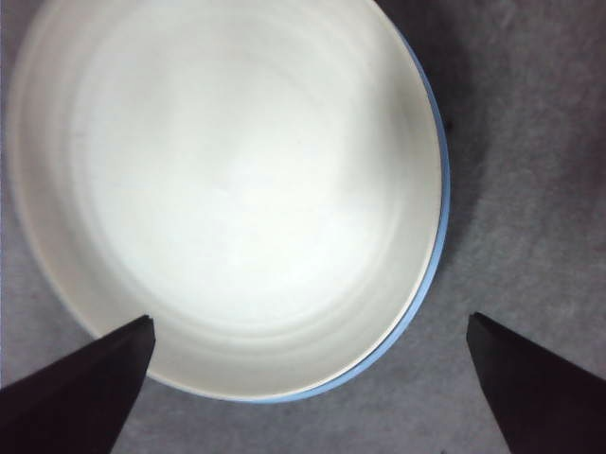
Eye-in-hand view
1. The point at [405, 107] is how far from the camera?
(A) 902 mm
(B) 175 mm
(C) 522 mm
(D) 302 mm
(B) 175 mm
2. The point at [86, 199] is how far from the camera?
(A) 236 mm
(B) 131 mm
(A) 236 mm
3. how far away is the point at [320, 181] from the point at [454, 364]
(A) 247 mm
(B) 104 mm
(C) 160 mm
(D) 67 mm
(B) 104 mm
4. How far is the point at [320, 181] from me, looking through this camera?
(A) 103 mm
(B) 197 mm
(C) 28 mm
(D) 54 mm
(B) 197 mm
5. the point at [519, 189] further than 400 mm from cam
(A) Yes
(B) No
(B) No
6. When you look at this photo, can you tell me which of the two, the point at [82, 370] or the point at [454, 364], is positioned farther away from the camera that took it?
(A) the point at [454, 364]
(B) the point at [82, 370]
(A) the point at [454, 364]
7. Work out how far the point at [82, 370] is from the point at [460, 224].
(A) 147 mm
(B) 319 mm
(A) 147 mm
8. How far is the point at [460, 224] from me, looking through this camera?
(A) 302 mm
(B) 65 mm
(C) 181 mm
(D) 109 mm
(C) 181 mm
